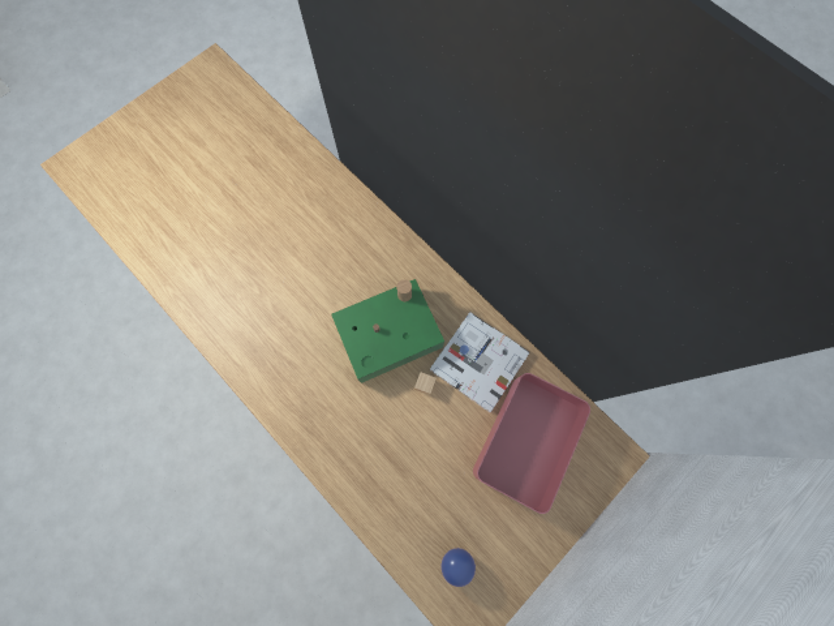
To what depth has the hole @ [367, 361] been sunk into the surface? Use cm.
0.5
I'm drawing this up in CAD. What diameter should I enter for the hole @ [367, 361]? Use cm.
2.7
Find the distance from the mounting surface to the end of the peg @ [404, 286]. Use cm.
5.7
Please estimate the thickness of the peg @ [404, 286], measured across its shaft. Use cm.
3.1
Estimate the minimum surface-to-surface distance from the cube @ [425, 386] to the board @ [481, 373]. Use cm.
1.0
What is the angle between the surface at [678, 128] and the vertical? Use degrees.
0
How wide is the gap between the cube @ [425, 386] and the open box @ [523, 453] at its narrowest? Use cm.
15.1
